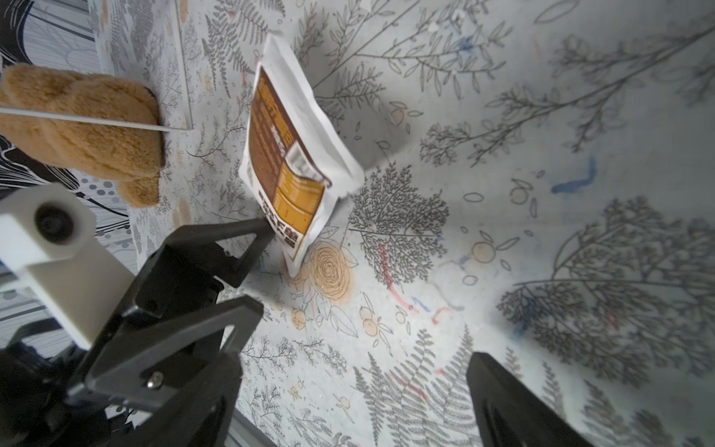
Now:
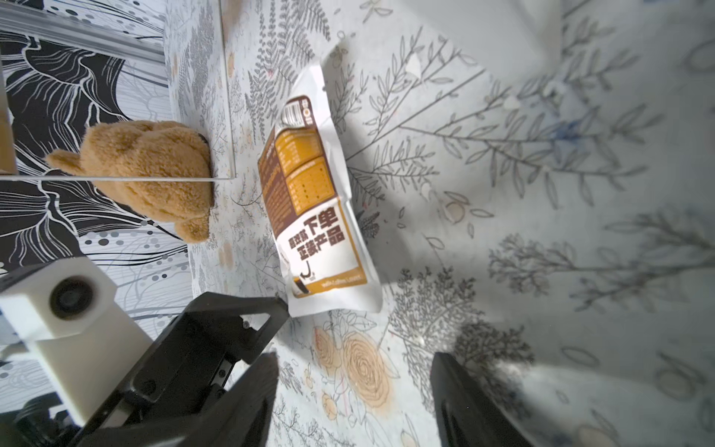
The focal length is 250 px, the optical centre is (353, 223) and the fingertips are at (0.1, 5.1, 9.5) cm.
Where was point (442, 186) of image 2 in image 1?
[388, 98]
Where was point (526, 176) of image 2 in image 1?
[442, 79]
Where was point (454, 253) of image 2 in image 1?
[397, 149]
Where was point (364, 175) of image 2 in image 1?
[326, 101]
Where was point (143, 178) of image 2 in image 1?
[88, 120]
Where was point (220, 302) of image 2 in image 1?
[202, 230]
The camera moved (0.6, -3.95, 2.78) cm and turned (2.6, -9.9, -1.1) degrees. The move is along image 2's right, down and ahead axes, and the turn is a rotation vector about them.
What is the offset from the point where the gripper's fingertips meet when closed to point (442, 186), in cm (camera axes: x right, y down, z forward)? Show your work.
Same point in image 1: (388, 98)
Lens distortion: small, but non-square pixels can throw off triangulation
Depth by eye ≈ 9.7 cm
Right of the camera = (x - centre x) × depth / focal length = (442 - 353) × 9.7 / 250 = 3.5 cm
Down from the camera = (y - centre y) × depth / focal length = (186 - 223) × 9.7 / 250 = -1.4 cm
Offset = (right, down, depth) - fingertips = (3.5, -1.4, 9.7) - (0.1, 5.1, 9.5) = (3.4, -6.5, 0.2) cm
Is that point where the fingertips would close? no
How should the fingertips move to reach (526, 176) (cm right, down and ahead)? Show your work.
Same point in image 1: (442, 79)
Lens distortion: small, but non-square pixels can throw off triangulation
Depth by eye ≈ 7.6 cm
Right of the camera = (x - centre x) × depth / focal length = (526 - 353) × 7.6 / 250 = 5.3 cm
Down from the camera = (y - centre y) × depth / focal length = (176 - 223) × 7.6 / 250 = -1.4 cm
Offset = (right, down, depth) - fingertips = (5.3, -1.4, 7.6) - (0.1, 5.1, 9.5) = (5.2, -6.5, -1.9) cm
Is that point where the fingertips would close? no
